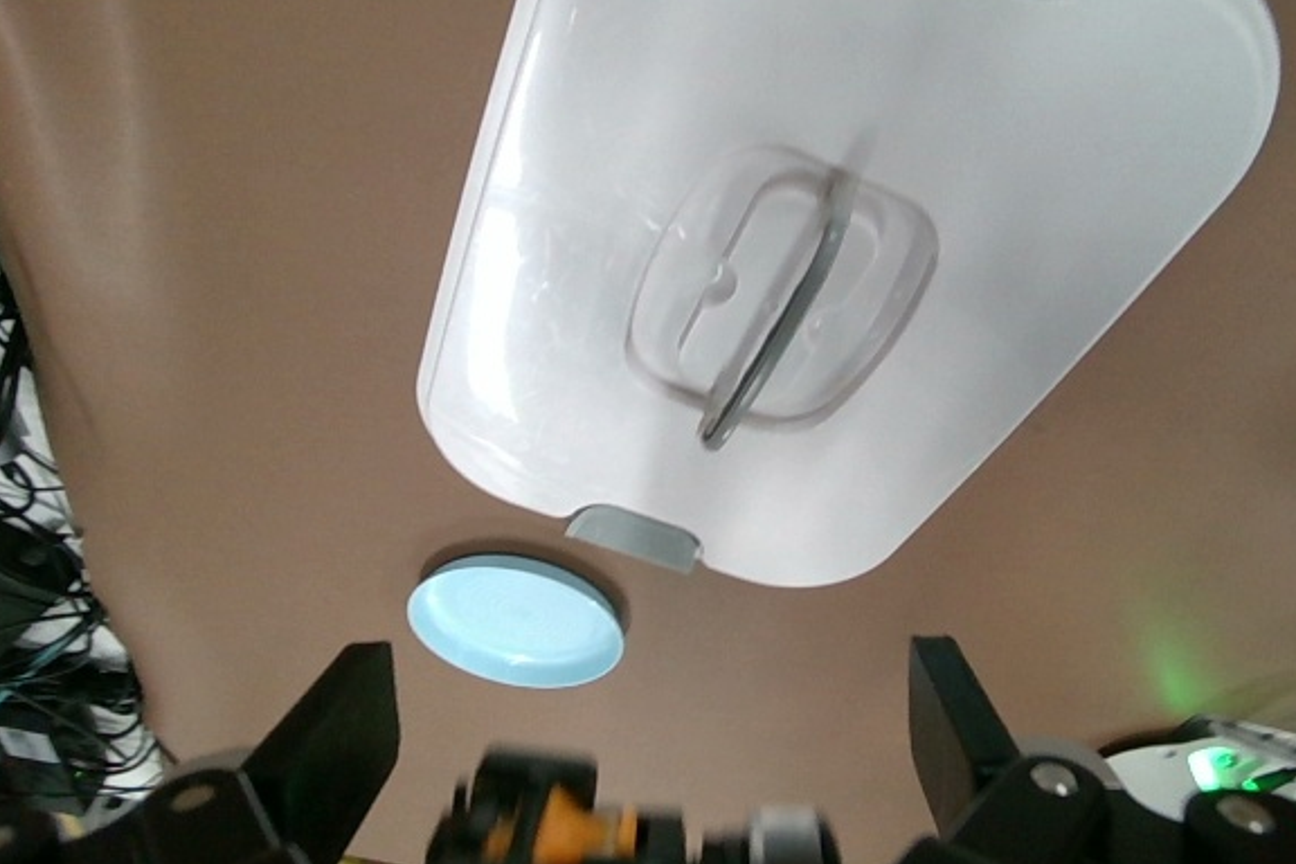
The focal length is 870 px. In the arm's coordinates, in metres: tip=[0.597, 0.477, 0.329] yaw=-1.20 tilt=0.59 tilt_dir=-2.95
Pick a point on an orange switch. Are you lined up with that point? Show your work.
Orange switch: at (559, 835)
Spot straight below the gripper: (651, 655)
Gap right in the image ≈ -0.010 m
Gap up in the image ≈ -0.001 m
Image right, in the arm's axes = (cos(yaw), sin(yaw)) = (cos(-1.20), sin(-1.20)) = (0.362, -0.932)
Image up, in the arm's axes = (-sin(yaw), cos(yaw)) = (0.932, 0.362)
Move = gap right × image right + gap up × image up = -0.010 × (0.362, -0.932) + (-0.001) × (0.932, 0.362) = (-0.005, 0.009) m
Target = tip + move = (0.597, 0.477) + (-0.005, 0.009) = (0.592, 0.486) m
Distance to move = √((-0.005)² + 0.009²) = 0.010 m
Lined up (within 0.02 m)? 0.010 < 0.02, so yes
